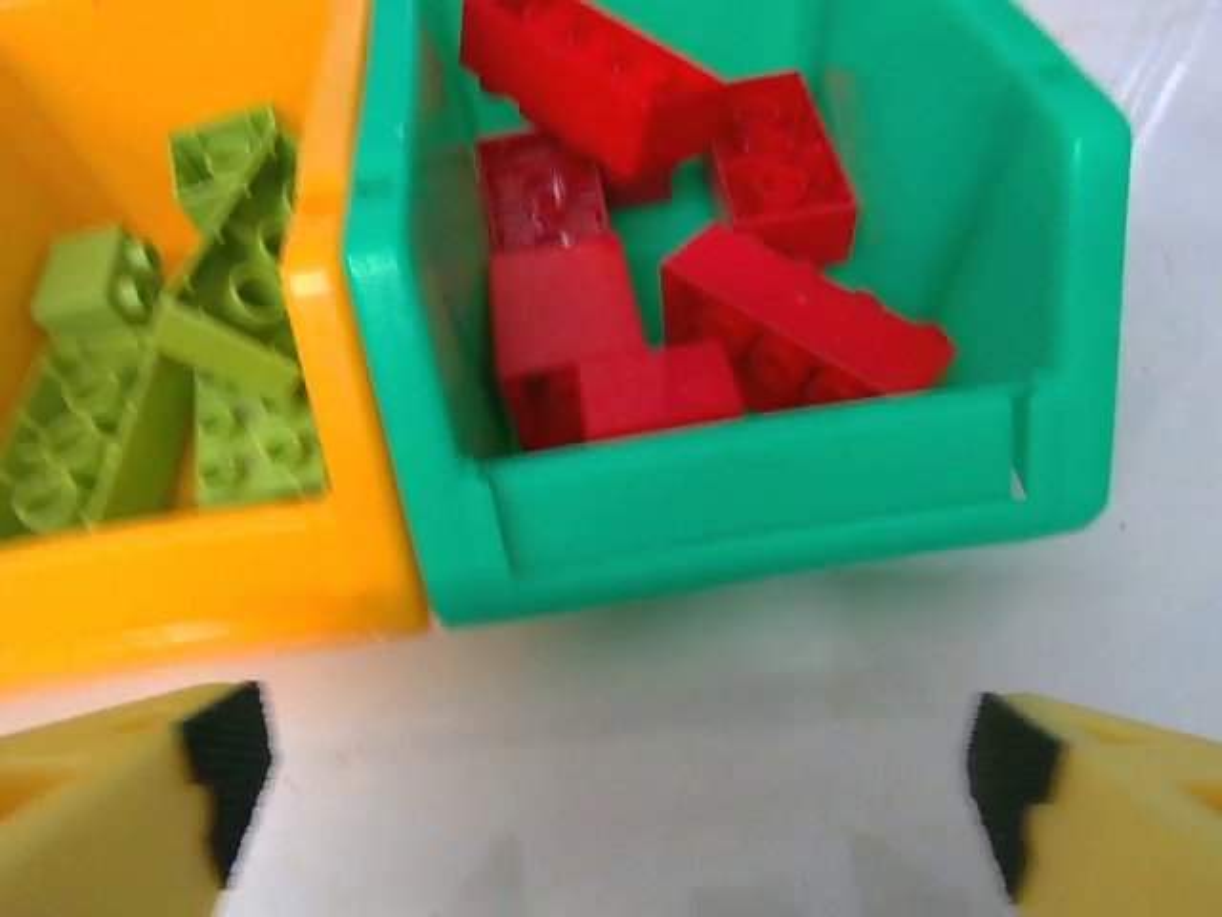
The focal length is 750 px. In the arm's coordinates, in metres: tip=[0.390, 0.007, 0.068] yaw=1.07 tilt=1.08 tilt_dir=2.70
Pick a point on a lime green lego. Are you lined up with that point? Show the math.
Lime green lego: pixel (100, 285)
Going straight down, the gripper lands at: (649, 809)
Error right in the image: about -0.137 m
Error up in the image: about 0.120 m
Image right, in the arm's axes = (cos(yaw), sin(yaw)) = (cos(1.07), sin(1.07)) = (0.480, 0.877)
Image up, in the arm's axes = (-sin(yaw), cos(yaw)) = (-0.877, 0.480)
Move = error right * image right + error up * image up = -0.137 * (0.480, 0.877) + 0.120 * (-0.877, 0.480) = (-0.171, -0.063) m
Goal = tip + move = (0.390, 0.007) + (-0.171, -0.063) = (0.219, -0.056) m
Distance to move = sqrt((-0.171)^2 + (-0.063)^2) = 0.182 m
Lined up (within 0.02 m)? 0.182 >= 0.02, so no
